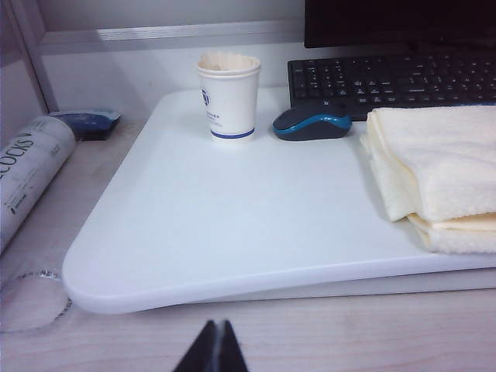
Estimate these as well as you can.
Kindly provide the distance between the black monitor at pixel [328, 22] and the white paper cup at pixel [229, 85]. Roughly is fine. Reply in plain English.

A straight line from the black monitor at pixel [328, 22] to the white paper cup at pixel [229, 85] would be 22 cm long.

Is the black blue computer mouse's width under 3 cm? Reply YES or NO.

NO.

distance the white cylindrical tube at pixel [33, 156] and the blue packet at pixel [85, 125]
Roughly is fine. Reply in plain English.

The distance of the white cylindrical tube at pixel [33, 156] from the blue packet at pixel [85, 125] is about 19 cm.

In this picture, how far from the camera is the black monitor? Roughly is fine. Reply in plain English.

From where the picture was taken, the black monitor is about 51 cm away.

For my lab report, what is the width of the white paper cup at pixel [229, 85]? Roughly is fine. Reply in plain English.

A gripper closing on the white paper cup at pixel [229, 85] needs an opening of about 6 cm.

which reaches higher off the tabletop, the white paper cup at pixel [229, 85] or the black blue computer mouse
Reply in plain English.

Of the white paper cup at pixel [229, 85] and the black blue computer mouse, the white paper cup is taller.

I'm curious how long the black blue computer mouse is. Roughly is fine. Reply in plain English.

Measured along its longest side, the black blue computer mouse is about 10 cm.

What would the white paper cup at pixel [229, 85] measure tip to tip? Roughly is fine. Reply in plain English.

Lengthwise, the white paper cup at pixel [229, 85] comes in at around 11 cm.

